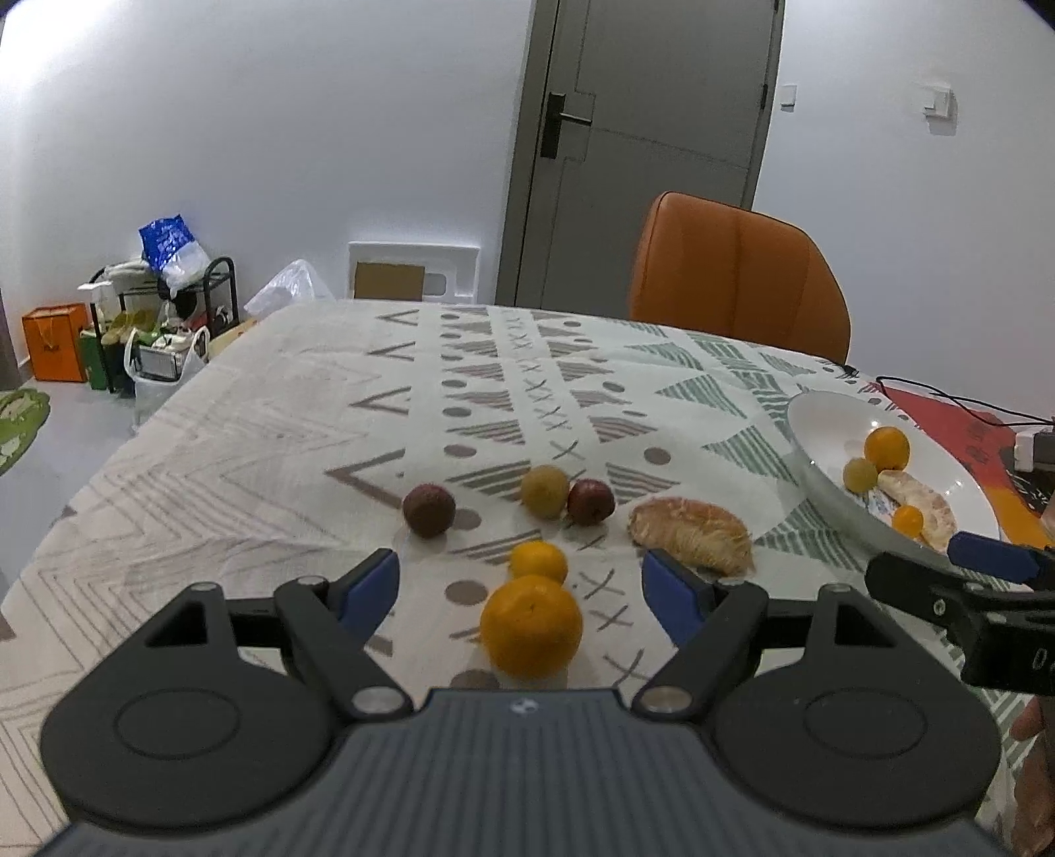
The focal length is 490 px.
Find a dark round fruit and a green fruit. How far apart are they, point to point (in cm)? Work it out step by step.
Dark round fruit: at (428, 509), depth ≈ 22.7 cm
Green fruit: at (544, 492), depth ≈ 25.0 cm
Offset in the image plane ≈ 5.6 cm
Depth offset = 25.0 − 22.7 = 2.3 cm
Total distance = √(offset in the image plane² + depth offset²) = √(5.6² + 2.3²) = 6.1 cm
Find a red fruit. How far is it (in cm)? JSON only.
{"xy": [591, 502], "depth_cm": 24.8}
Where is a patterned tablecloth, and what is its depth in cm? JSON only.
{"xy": [502, 374], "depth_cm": 38.5}
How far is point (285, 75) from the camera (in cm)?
118.2
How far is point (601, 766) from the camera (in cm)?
4.7
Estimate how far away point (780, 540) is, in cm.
25.8
